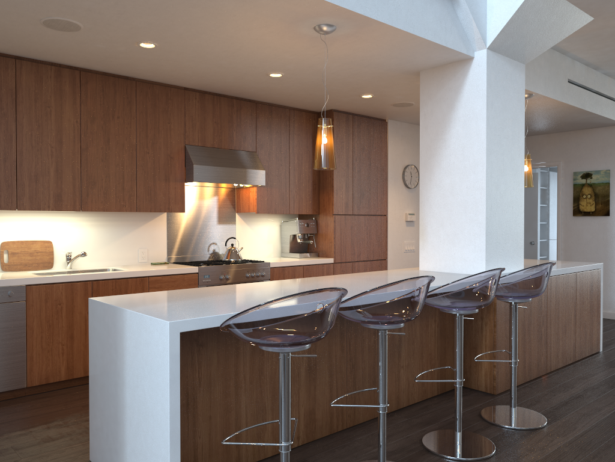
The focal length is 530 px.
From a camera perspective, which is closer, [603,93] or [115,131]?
[115,131]

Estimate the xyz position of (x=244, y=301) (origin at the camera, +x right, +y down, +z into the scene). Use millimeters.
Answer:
(-317, 354, 2692)

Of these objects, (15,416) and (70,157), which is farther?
(70,157)

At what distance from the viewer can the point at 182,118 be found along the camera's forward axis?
16.0 ft

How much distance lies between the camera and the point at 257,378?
278 cm

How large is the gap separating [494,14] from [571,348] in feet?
9.54

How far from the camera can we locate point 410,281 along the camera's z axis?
238 cm

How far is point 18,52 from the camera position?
12.8 feet

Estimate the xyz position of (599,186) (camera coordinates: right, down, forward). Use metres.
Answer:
(3.84, -0.58, 6.99)

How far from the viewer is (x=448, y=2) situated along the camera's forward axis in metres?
3.79

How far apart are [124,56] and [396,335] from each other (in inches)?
112

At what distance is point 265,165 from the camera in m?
5.51

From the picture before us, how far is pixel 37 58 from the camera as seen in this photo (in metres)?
4.04

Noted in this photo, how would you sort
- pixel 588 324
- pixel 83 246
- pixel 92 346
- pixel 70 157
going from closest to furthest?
pixel 92 346 → pixel 70 157 → pixel 83 246 → pixel 588 324

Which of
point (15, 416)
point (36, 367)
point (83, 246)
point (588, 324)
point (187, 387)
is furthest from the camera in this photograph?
point (588, 324)

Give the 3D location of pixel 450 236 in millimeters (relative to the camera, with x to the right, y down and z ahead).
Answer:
(1128, 45, 4195)

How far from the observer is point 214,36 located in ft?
11.7

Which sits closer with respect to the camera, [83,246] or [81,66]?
[81,66]

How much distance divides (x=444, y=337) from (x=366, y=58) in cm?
217

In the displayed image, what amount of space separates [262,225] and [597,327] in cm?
354

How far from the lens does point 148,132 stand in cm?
466

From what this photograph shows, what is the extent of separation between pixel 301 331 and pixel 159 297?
115 centimetres

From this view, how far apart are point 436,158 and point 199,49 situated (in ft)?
6.57
